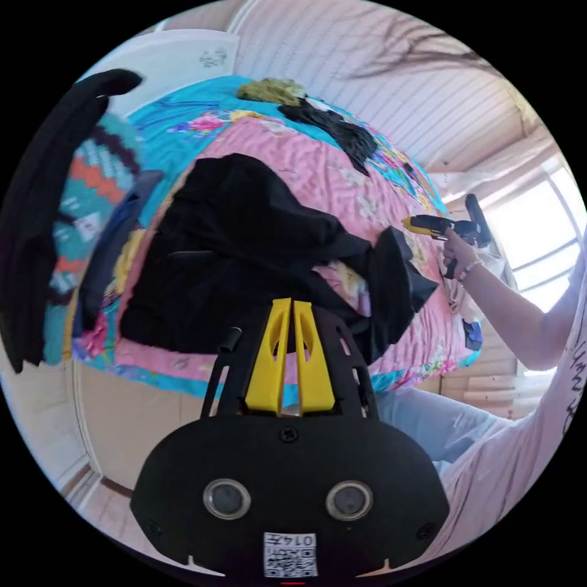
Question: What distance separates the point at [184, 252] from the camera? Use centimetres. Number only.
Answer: 24.8

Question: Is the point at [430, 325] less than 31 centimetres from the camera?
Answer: No

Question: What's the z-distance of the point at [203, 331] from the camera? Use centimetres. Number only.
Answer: 24.3

